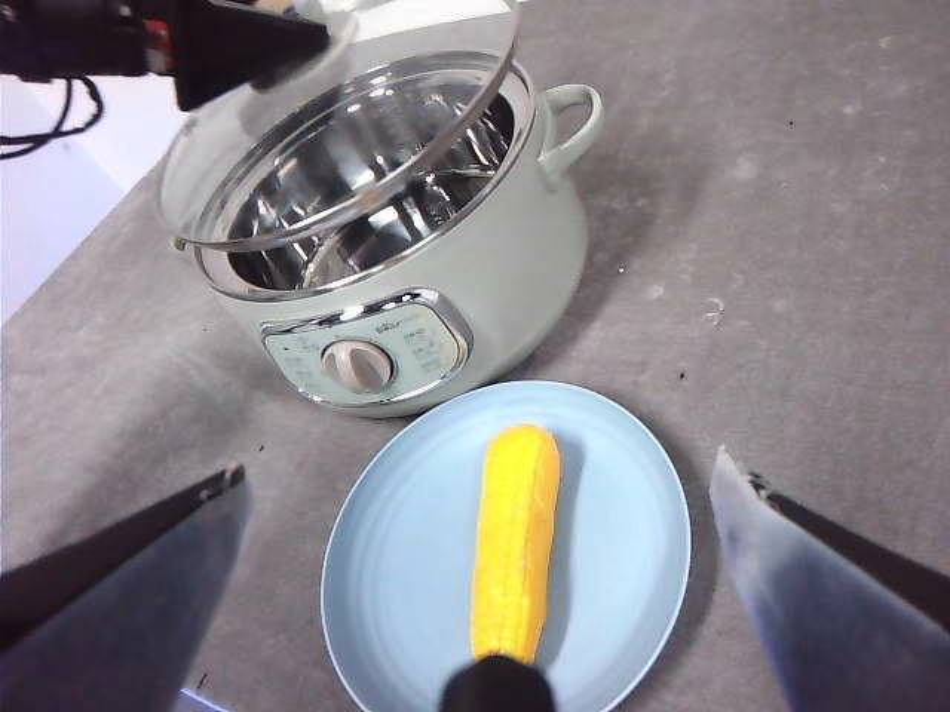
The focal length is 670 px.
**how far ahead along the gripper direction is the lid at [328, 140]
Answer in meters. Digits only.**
0.412

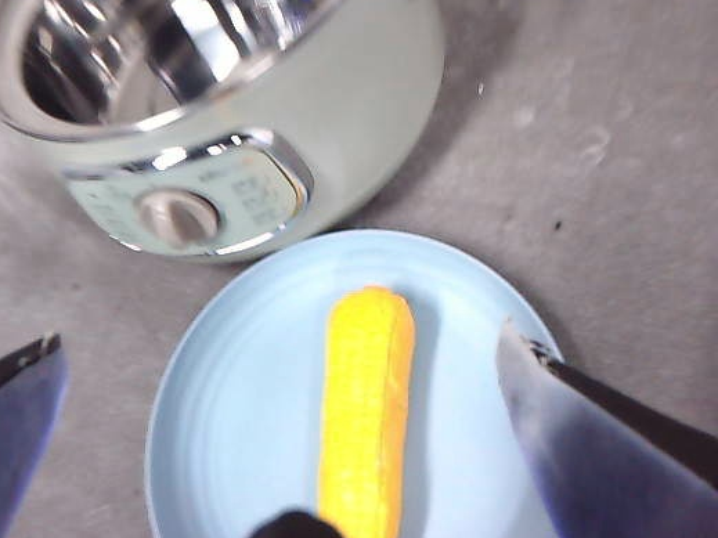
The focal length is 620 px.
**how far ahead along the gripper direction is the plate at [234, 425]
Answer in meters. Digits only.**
0.150

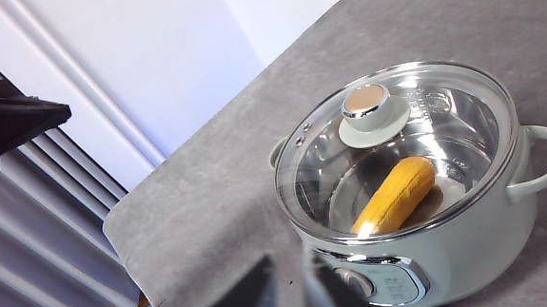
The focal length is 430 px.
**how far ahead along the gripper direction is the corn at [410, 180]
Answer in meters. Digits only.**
0.294

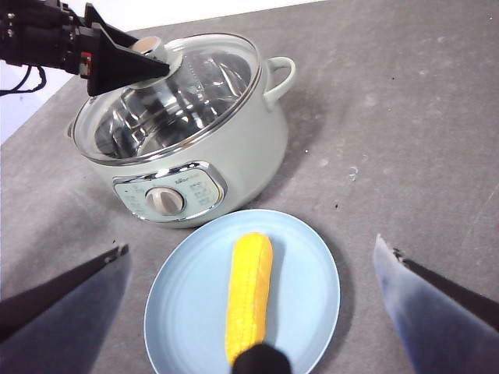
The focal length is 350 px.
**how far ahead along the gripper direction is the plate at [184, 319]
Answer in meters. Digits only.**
0.178

